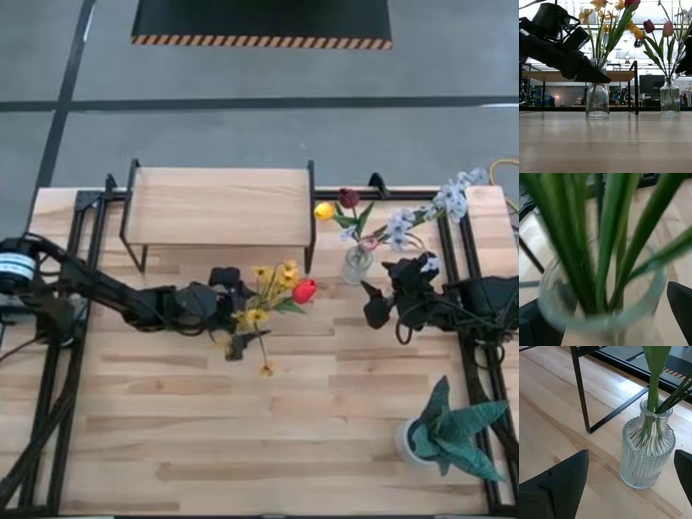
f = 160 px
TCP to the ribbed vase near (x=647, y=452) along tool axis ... 4.6 cm.
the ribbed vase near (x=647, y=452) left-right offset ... 1.6 cm to the right.
